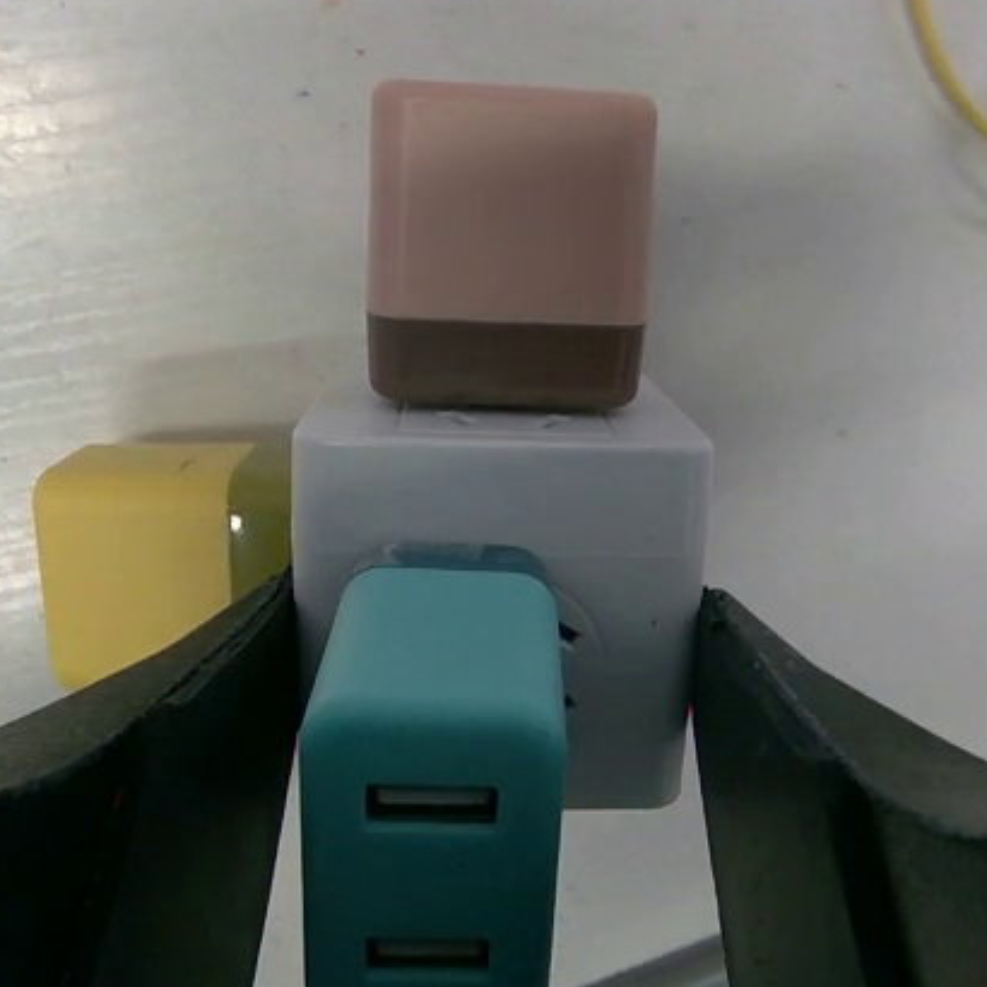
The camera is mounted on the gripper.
Q: Which is horizontally closer to the image's right edge, the yellow plug seen at 140,557 or the teal USB charger?
Options: the yellow plug | the teal USB charger
A: the teal USB charger
Q: Suppose the teal USB charger was accidentally set down in the yellow plug seen at 140,557's spot. To return it, should it go right or left in this view?
Options: right | left
A: right
